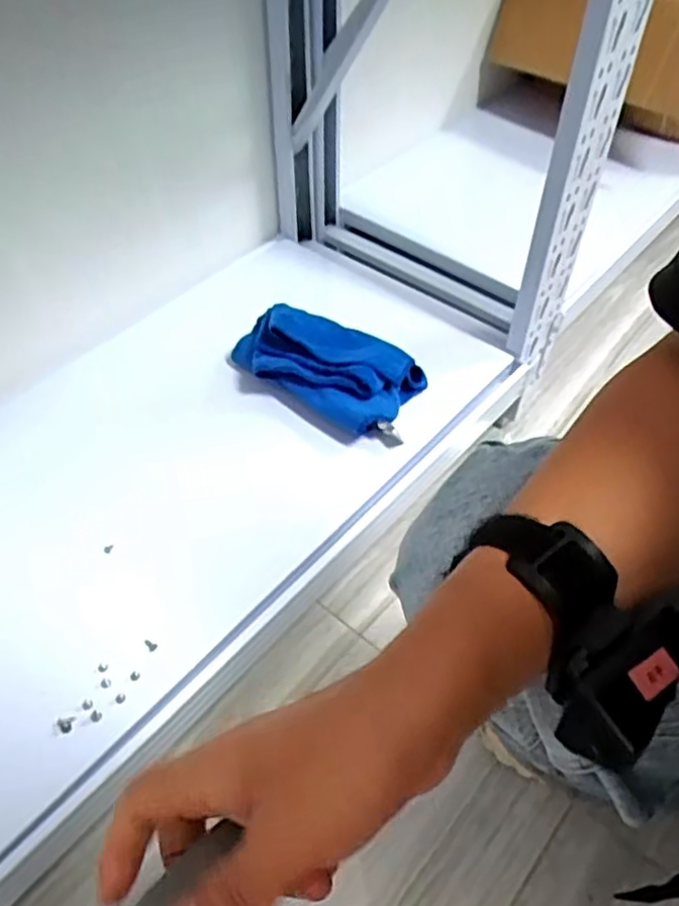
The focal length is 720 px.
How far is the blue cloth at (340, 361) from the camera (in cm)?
79.7
